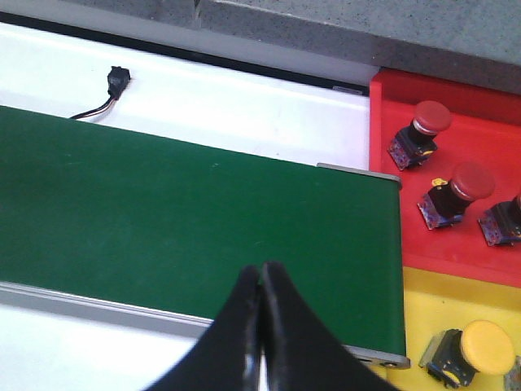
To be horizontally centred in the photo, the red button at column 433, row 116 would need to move left.
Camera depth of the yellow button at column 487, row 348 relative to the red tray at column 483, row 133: closer.
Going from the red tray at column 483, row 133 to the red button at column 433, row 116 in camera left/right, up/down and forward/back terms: 104 millimeters left, 5 millimeters up and 100 millimeters back.
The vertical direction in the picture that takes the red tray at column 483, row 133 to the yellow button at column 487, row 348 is down.
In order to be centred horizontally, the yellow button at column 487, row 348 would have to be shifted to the left.
